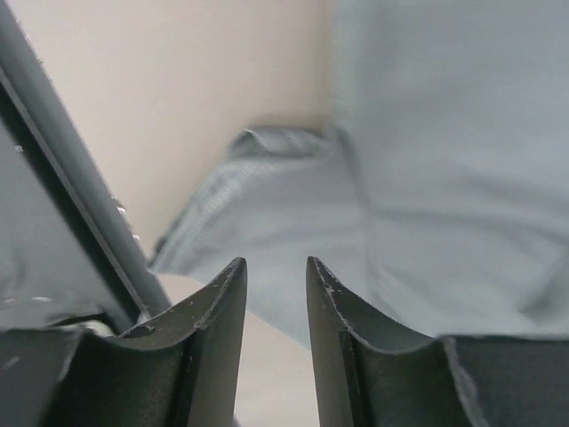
The distance from point (99, 21) to the dark rail at pixel (63, 205) is 120mm.
The distance from point (280, 107) to point (358, 269) is 116mm.
The distance from point (256, 48) to point (400, 217) is 125mm.
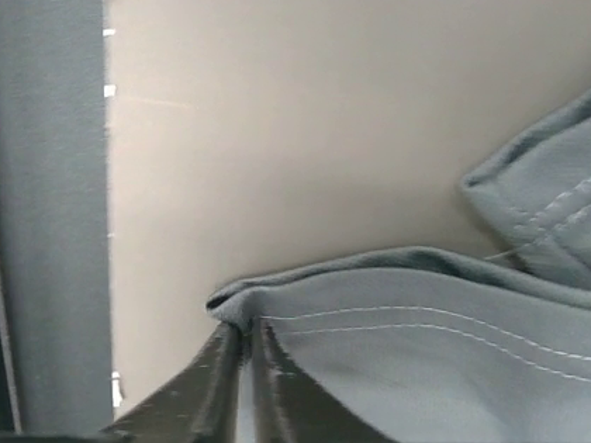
The distance from point (525, 170) to point (587, 409) is 73mm.
The distance from the cloth at pixel (486, 364) to point (372, 123) is 74mm.
The distance from point (45, 341) to point (439, 260) is 112mm.
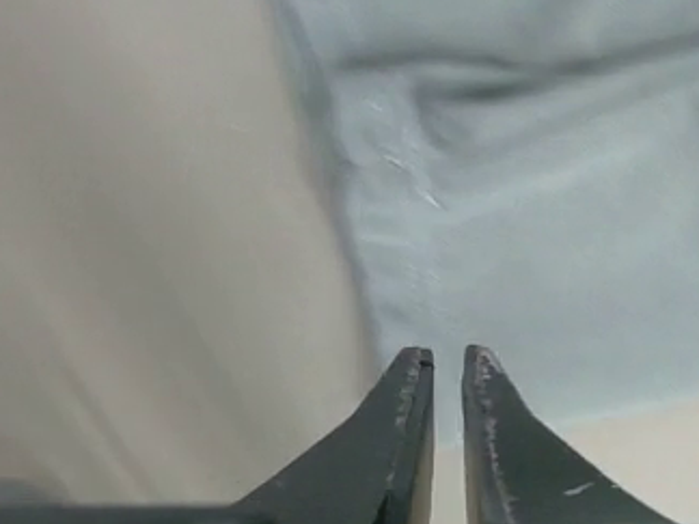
The distance from point (350, 48) to point (309, 24) is 13mm.
The distance from point (7, 147) to point (594, 505) is 217mm.
The distance from point (559, 333) to point (583, 100) is 68mm.
